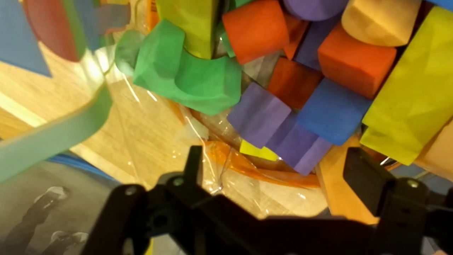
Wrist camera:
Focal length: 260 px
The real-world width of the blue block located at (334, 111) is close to 0.037 metres.
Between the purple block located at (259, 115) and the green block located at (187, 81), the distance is 0.061 metres.
